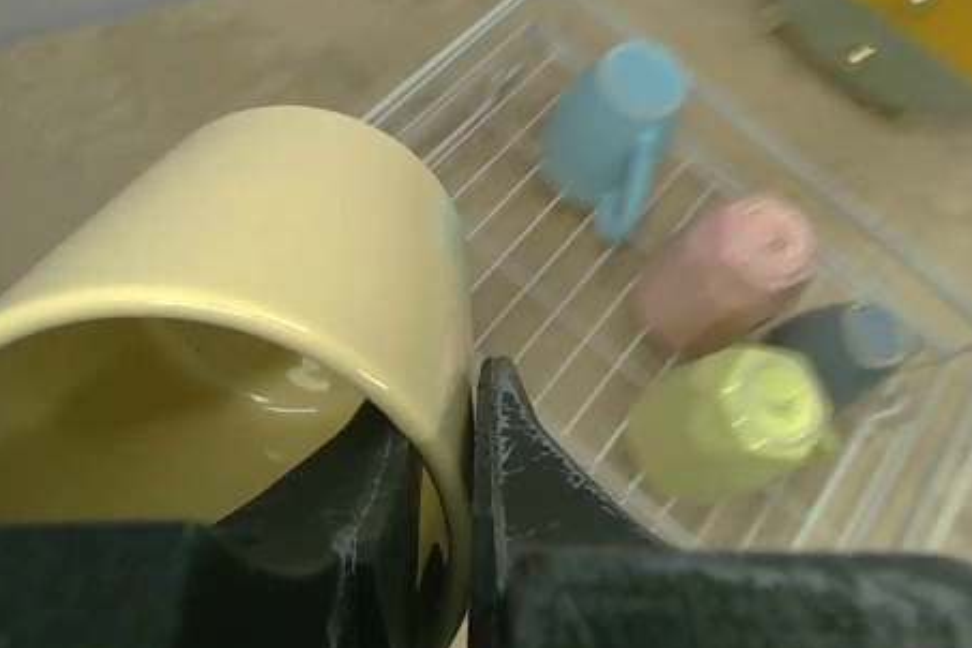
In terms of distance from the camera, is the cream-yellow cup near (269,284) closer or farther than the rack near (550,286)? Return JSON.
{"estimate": "closer"}
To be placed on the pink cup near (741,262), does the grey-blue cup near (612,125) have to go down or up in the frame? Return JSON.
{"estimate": "down"}
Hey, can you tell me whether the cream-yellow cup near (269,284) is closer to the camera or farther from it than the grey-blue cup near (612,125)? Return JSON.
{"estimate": "closer"}
